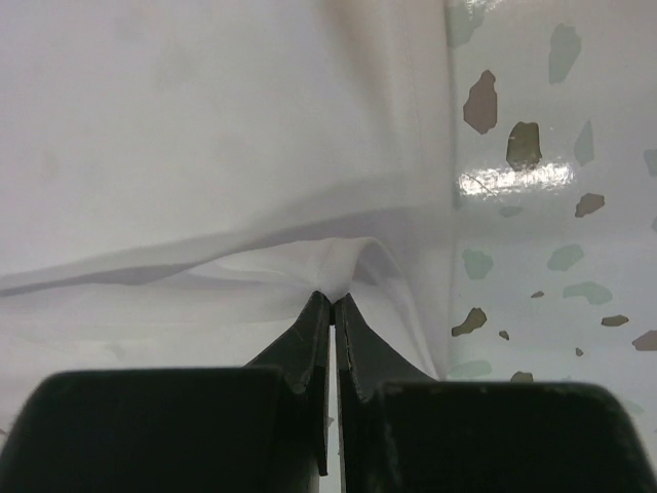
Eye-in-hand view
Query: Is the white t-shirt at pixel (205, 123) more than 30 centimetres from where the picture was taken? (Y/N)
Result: N
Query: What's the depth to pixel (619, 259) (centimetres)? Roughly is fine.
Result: 16 centimetres
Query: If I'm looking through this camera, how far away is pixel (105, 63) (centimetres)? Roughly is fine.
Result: 16 centimetres
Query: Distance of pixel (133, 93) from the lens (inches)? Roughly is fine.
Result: 6 inches
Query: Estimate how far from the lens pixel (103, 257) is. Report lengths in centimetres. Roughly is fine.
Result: 20 centimetres
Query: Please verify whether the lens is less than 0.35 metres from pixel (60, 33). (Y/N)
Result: Y
